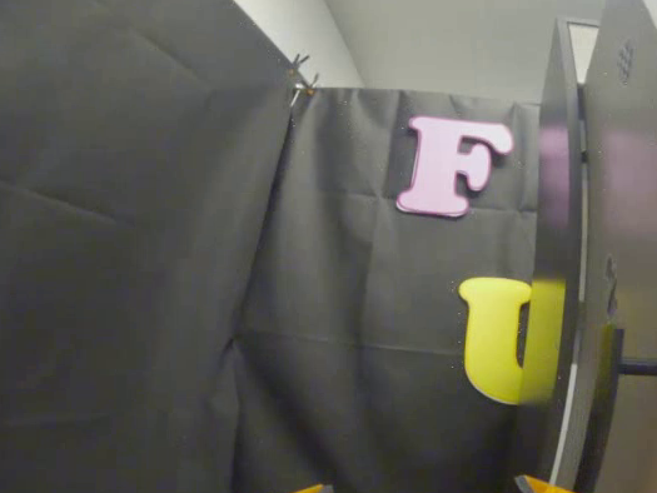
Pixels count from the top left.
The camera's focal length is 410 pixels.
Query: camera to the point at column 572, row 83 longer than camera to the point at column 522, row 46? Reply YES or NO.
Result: NO
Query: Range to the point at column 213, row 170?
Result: 0.864 meters
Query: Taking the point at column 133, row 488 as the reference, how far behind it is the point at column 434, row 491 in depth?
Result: 0.170 meters
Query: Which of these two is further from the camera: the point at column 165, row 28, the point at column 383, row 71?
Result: the point at column 383, row 71
